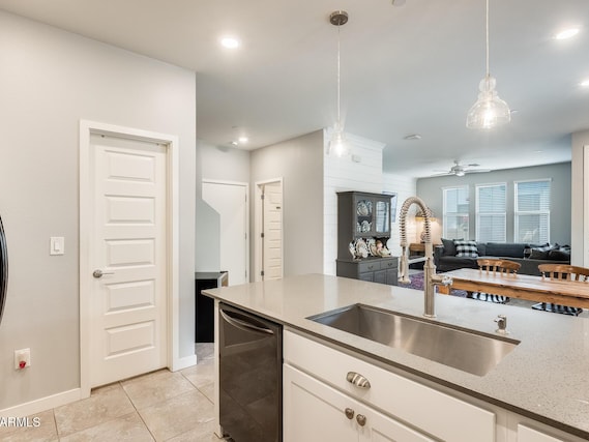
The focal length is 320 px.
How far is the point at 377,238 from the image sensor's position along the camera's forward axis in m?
5.10

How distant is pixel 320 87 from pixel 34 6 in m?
2.27

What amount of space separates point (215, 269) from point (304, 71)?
3627 mm

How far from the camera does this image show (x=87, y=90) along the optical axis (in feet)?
7.81

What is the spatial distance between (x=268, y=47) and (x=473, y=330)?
7.83 ft

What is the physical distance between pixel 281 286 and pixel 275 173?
344 centimetres

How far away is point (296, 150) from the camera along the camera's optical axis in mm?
4965

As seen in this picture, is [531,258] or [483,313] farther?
[531,258]

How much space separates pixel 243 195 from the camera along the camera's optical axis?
5792 mm

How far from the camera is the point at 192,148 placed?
2.89 meters

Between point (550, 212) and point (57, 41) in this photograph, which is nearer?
point (57, 41)

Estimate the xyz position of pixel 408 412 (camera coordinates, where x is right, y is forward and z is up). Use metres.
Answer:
(0.35, 0.98, -0.59)

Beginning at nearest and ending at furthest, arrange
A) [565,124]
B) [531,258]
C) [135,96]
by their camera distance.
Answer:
1. [135,96]
2. [565,124]
3. [531,258]

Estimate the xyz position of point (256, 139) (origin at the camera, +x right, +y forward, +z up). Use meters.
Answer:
(-0.62, 5.13, 1.32)

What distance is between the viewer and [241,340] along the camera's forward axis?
65.6 inches

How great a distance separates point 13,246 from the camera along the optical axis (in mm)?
2102

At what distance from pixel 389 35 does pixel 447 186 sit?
784cm

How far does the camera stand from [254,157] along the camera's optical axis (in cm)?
585

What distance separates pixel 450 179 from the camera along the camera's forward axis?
9.13 m

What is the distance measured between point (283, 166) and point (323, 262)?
68.9 inches

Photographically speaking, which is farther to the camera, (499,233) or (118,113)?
(499,233)

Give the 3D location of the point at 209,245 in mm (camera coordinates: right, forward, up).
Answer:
(-1412, 5294, -413)

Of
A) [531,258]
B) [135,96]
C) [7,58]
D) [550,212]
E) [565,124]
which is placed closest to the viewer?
[7,58]
